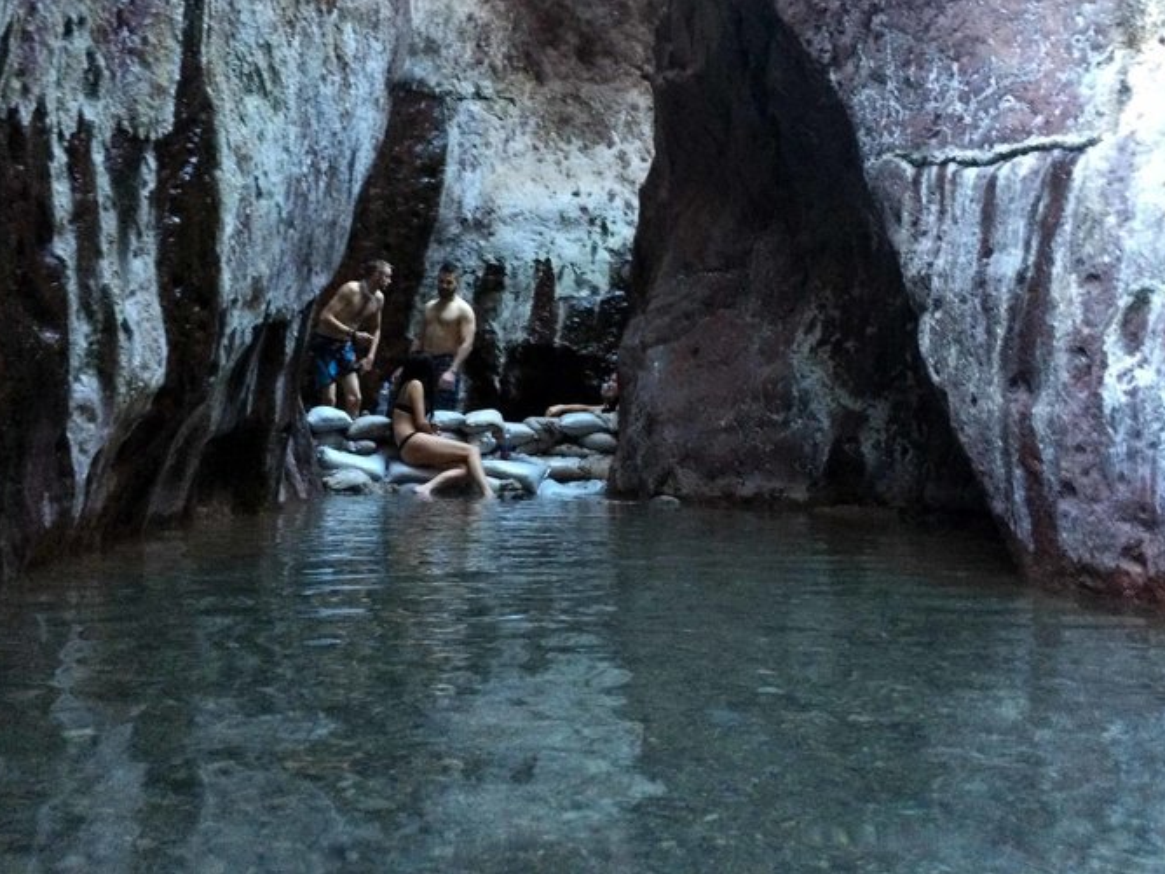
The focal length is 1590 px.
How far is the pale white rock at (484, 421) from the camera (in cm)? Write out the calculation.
Edge pixels: (464, 425), (504, 421)
True size ~ 27.6 cm
Size in pixels = sqrt((504 - 464)**2 + (425 - 421)**2) = 40 px
Distance from the camera = focal length * true size / size in pixels = 1590 * 27.6 / 40 = 1097.1 cm
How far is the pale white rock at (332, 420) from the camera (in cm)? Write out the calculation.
Edge pixels: (307, 422), (352, 419)
True size ~ 29.9 cm
Size in pixels = sqrt((352 - 307)**2 + (422 - 419)**2) = 45 px
Distance from the camera = focal length * true size / size in pixels = 1590 * 29.9 / 45 = 1056.5 cm
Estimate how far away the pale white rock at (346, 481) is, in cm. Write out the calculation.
Edge pixels: (322, 482), (376, 482)
True size ~ 32.8 cm
Size in pixels = 376 - 322 = 54 px
Distance from the camera = focal length * true size / size in pixels = 1590 * 32.8 / 54 = 965.8 cm
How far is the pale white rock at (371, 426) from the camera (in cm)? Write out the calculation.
Edge pixels: (347, 429), (391, 432)
True size ~ 28.5 cm
Size in pixels = sqrt((391 - 347)**2 + (432 - 429)**2) = 44 px
Distance from the camera = focal length * true size / size in pixels = 1590 * 28.5 / 44 = 1029.9 cm
